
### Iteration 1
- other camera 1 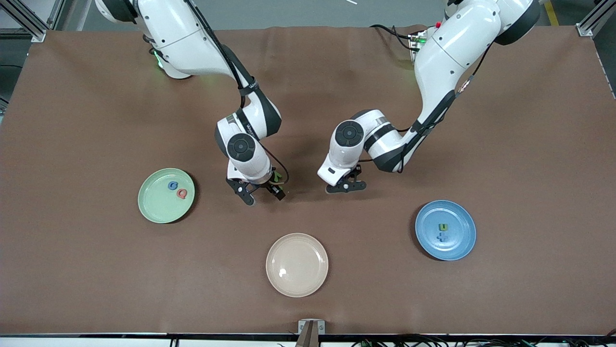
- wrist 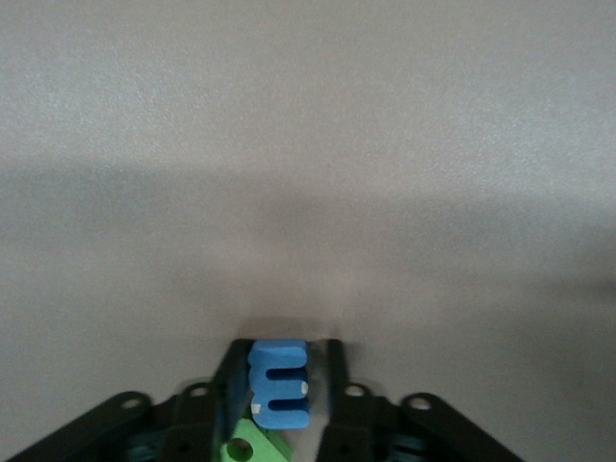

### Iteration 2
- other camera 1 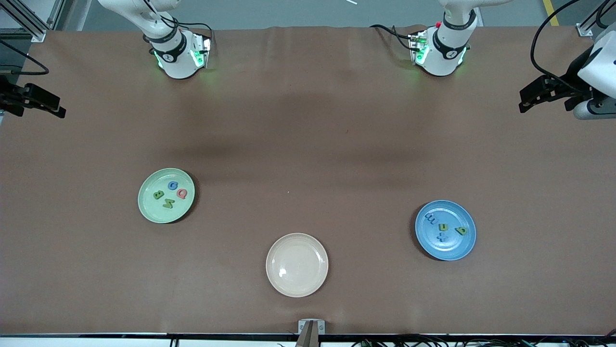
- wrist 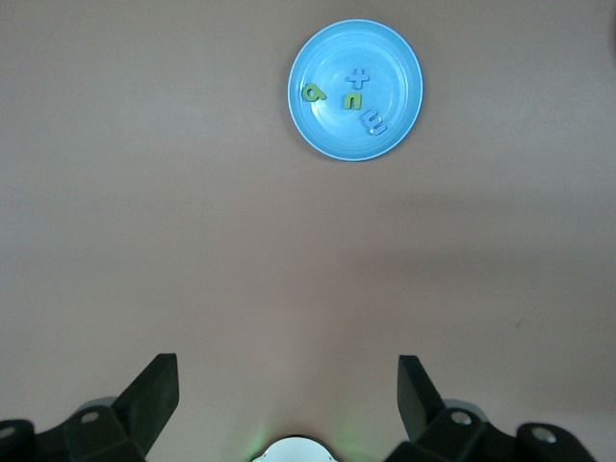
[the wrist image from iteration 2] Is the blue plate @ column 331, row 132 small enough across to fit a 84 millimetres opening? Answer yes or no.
no
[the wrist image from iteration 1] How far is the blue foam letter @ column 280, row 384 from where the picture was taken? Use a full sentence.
Relative to the camera, the blue foam letter @ column 280, row 384 sits at a depth of 146 millimetres.
